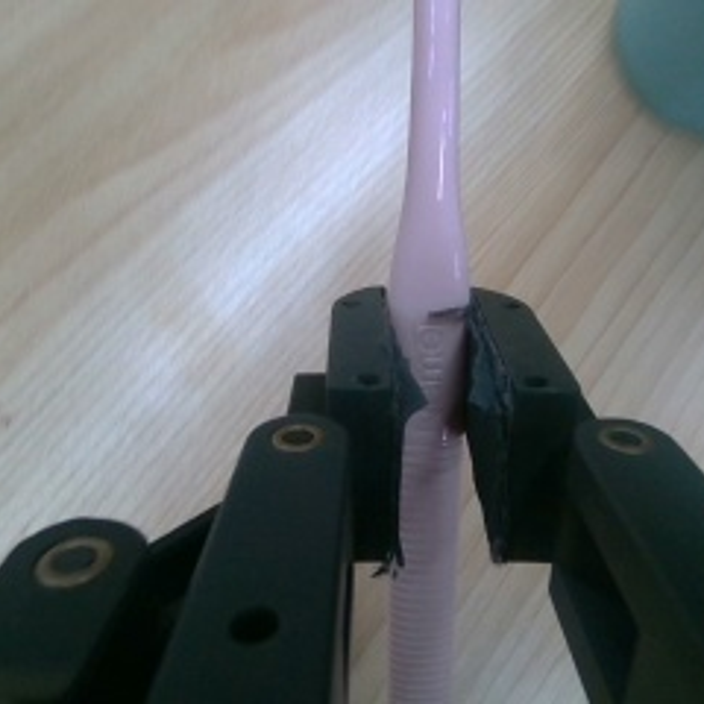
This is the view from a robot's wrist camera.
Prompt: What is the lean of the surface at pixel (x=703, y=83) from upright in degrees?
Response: About 4 deg

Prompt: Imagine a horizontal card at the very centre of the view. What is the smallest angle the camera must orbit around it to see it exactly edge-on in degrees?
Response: About 81 deg

